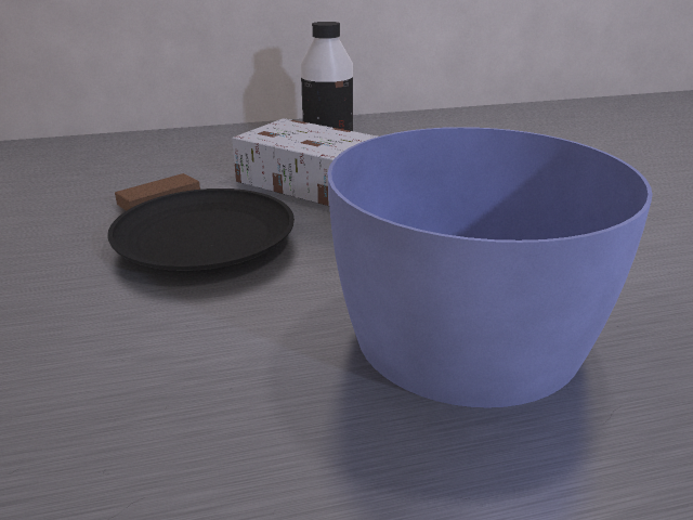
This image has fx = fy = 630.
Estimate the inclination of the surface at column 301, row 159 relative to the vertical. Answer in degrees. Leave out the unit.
1
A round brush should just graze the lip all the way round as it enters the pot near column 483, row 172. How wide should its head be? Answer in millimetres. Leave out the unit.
171
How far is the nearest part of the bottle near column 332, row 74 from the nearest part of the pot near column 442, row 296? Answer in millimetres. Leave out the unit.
276
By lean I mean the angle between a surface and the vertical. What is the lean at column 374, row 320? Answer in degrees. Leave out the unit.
11
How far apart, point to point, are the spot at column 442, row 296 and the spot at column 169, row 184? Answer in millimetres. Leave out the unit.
381
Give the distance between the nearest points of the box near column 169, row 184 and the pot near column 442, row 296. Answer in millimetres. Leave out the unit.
244
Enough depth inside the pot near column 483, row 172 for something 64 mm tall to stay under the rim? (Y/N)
Y.
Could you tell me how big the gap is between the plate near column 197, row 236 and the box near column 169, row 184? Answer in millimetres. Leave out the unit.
13
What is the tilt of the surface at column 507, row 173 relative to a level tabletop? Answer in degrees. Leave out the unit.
85
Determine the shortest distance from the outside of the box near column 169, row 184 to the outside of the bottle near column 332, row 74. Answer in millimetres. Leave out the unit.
157
